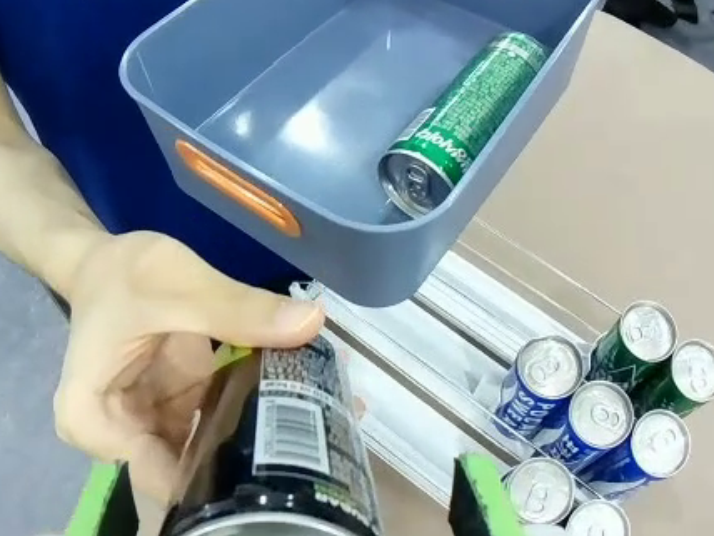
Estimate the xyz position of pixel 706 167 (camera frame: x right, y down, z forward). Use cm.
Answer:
(45.3, -12.9, 68.0)

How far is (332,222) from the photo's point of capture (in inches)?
9.66

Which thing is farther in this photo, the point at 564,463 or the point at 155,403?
the point at 564,463

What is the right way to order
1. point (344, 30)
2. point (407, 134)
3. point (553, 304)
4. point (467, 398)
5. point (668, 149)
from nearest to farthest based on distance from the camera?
1. point (407, 134)
2. point (344, 30)
3. point (467, 398)
4. point (553, 304)
5. point (668, 149)

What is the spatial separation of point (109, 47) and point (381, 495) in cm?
44.0

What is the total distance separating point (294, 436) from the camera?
0.126m

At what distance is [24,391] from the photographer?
1.508m

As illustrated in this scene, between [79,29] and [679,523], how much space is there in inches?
26.12

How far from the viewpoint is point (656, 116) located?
0.724 metres

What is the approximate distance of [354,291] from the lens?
29.8 cm

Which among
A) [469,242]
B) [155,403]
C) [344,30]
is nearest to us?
[155,403]

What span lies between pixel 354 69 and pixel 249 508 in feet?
1.163

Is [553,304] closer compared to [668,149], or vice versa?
[553,304]

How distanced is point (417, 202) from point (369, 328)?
0.935 ft

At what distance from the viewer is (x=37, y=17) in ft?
1.141

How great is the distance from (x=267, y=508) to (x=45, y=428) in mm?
1634

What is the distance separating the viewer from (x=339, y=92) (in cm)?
39.3

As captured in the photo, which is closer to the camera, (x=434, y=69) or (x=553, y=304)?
(x=434, y=69)

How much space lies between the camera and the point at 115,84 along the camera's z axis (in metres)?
0.419

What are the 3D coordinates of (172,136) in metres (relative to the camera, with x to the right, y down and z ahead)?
(-0.092, -0.067, 0.290)

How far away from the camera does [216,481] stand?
0.112 meters

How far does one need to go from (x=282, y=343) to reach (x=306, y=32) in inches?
11.93

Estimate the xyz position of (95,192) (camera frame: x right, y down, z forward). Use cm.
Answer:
(-22.7, -6.7, 49.0)
